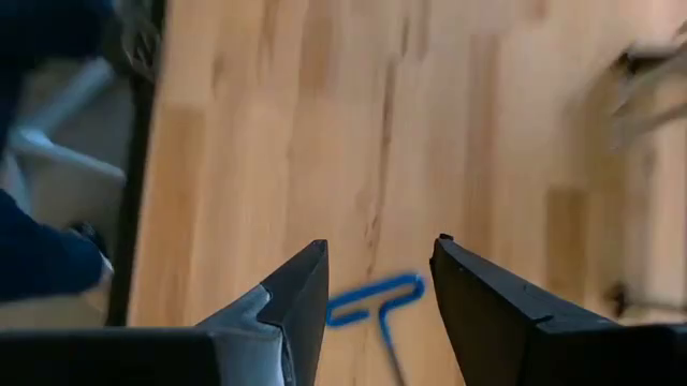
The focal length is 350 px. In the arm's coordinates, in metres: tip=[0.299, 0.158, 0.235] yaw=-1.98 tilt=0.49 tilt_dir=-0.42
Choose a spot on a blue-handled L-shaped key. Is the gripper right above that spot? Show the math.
Blue-handled L-shaped key: at (369, 306)
Going straight down, the gripper lands at: (359, 243)
Gap right in the picture ≈ 0.010 m
Gap up in the picture ≈ -0.061 m
Picture right, in the arm's axes = (cos(yaw), sin(yaw)) = (cos(-1.98), sin(-1.98)) = (-0.398, -0.917)
Picture up, in the arm's axes = (-sin(yaw), cos(yaw)) = (0.917, -0.398)
Move = gap right × picture right + gap up × picture up = 0.010 × (-0.398, -0.917) + (-0.061) × (0.917, -0.398) = (-0.060, 0.015) m
New position = tip + move = (0.299, 0.158) + (-0.060, 0.015) = (0.239, 0.173) m
Distance to move = √((-0.060)² + 0.015²) = 0.062 m
Lined up (within 0.02 m)? 0.062 ≥ 0.02, so no
